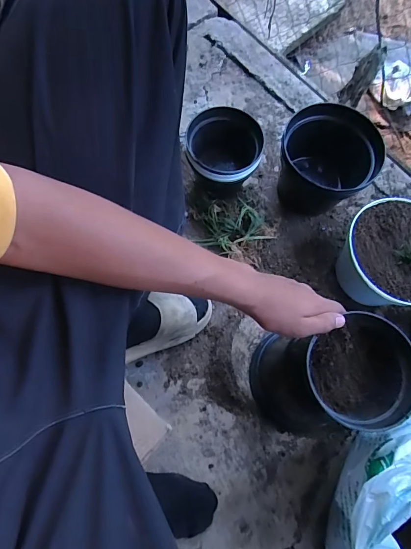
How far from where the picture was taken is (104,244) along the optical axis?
0.268 metres

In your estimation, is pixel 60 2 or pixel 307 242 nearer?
pixel 60 2

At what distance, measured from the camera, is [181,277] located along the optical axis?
0.327m

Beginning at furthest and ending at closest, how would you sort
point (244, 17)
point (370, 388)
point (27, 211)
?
point (244, 17) > point (370, 388) > point (27, 211)

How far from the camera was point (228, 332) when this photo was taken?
636 millimetres

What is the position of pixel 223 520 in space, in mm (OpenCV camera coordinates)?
(28, 375, 557)

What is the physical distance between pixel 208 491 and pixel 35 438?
14.57 inches

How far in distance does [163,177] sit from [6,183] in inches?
5.60

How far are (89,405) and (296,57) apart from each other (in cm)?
113.4

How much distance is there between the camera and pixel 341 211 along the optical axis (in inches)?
28.80

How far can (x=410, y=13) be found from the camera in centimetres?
118.7

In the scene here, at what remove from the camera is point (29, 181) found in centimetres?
24.4

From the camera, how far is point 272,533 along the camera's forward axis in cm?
55.3

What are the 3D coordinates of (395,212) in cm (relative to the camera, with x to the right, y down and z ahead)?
(30.9, -10.1, 59.3)

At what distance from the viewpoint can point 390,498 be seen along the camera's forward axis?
367mm

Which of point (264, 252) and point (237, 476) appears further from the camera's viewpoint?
point (264, 252)

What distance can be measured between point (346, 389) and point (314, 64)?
39.71 inches

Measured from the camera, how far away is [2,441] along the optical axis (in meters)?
0.282

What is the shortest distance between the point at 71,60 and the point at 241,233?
439 mm

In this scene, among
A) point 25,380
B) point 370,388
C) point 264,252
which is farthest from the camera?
point 264,252

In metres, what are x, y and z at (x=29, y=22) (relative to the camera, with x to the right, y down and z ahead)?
(-0.126, -0.179, 0.260)

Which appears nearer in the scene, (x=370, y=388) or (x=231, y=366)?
(x=370, y=388)
